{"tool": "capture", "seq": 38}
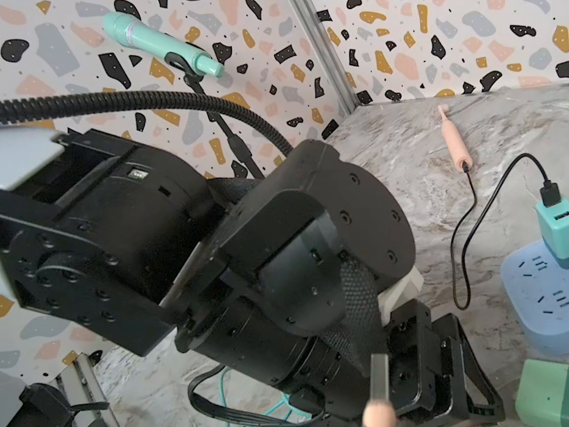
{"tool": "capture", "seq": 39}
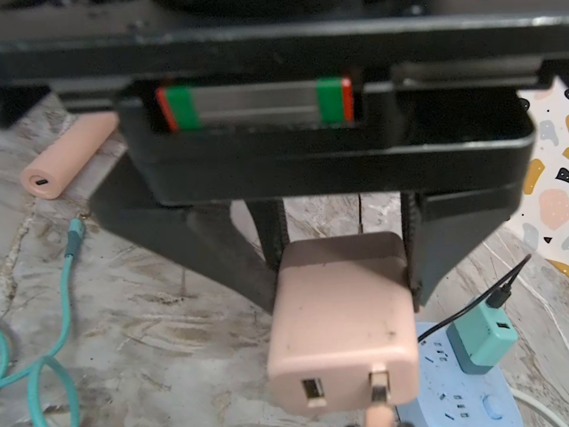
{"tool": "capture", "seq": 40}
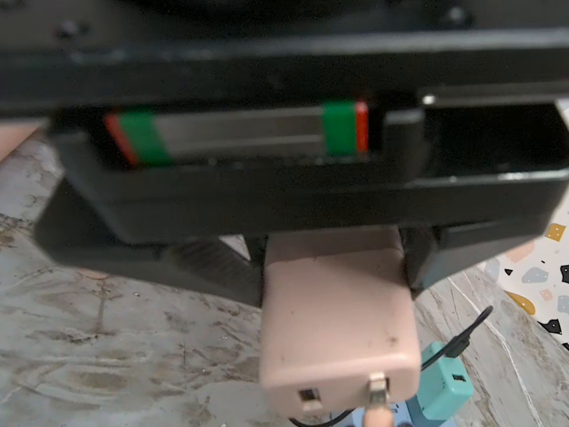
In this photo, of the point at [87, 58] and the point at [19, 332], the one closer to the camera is the point at [87, 58].
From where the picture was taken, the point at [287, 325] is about four inches away.
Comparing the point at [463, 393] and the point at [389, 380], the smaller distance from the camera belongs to the point at [389, 380].
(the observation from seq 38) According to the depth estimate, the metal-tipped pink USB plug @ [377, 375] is four inches from the camera.
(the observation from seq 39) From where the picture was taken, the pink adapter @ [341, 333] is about four inches away.
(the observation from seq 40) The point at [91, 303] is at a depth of eleven inches.
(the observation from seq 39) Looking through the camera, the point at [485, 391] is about eleven inches away.
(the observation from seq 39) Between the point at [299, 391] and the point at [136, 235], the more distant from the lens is the point at [299, 391].
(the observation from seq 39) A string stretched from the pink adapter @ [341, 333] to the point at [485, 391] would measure ten inches.
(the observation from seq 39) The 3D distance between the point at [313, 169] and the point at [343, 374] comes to two inches.
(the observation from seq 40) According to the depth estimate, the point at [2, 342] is ten inches from the camera.
